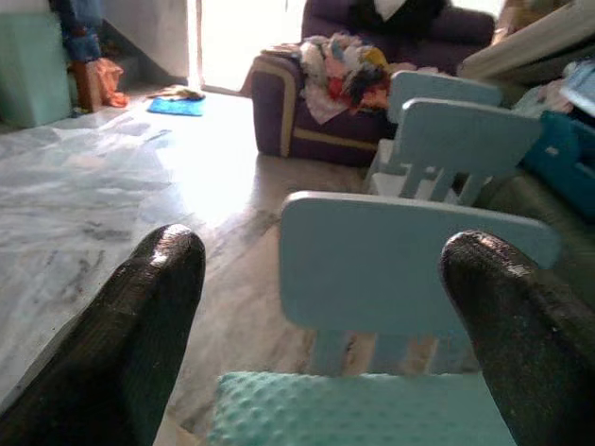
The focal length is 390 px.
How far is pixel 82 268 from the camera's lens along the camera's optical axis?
121.5cm

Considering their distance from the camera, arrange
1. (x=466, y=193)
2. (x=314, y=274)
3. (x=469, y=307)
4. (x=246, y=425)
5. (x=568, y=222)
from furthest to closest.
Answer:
(x=466, y=193) > (x=568, y=222) > (x=314, y=274) > (x=246, y=425) > (x=469, y=307)

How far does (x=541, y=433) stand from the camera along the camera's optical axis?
2.53 inches

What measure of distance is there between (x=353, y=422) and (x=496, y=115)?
0.866 meters

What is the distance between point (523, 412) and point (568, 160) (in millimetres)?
1198

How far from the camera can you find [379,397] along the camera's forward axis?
46.4 centimetres

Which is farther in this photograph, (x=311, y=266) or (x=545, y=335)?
(x=311, y=266)

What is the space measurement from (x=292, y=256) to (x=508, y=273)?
16.41 inches

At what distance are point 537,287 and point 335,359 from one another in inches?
20.21

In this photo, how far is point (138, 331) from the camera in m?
0.064

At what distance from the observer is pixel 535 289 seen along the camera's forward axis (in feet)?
0.241

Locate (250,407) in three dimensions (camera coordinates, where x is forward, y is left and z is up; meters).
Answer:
(0.449, 0.055, -0.217)

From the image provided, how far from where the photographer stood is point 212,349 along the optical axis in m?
1.030

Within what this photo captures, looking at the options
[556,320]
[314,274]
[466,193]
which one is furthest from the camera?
[466,193]

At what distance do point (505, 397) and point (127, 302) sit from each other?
7.3 cm

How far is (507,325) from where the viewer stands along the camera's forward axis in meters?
0.075

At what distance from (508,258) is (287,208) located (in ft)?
1.299

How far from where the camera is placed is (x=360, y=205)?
47.5 centimetres

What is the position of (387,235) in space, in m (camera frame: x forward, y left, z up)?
(0.488, -0.116, -0.016)

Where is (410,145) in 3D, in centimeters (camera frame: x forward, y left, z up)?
(104.2, -31.0, 21.1)

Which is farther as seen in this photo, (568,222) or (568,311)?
(568,222)

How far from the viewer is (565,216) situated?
3.175ft

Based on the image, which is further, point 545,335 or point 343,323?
point 343,323
